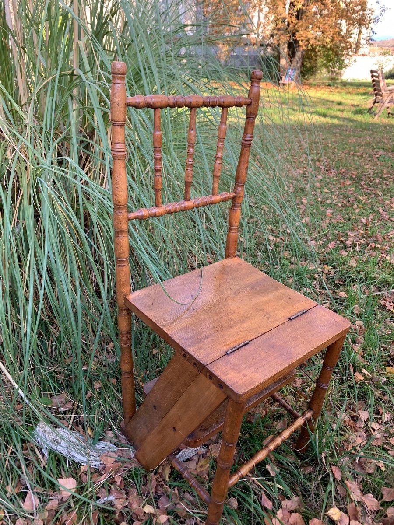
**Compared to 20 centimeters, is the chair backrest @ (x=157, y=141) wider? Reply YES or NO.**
YES

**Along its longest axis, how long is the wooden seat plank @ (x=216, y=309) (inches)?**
16.1 inches

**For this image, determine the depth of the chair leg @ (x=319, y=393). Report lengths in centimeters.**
131.4 centimeters

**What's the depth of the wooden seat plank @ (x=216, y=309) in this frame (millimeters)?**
1183 millimeters

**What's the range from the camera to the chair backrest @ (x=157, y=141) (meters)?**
1.114 meters

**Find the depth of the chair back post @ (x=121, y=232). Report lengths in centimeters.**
111.6 centimeters

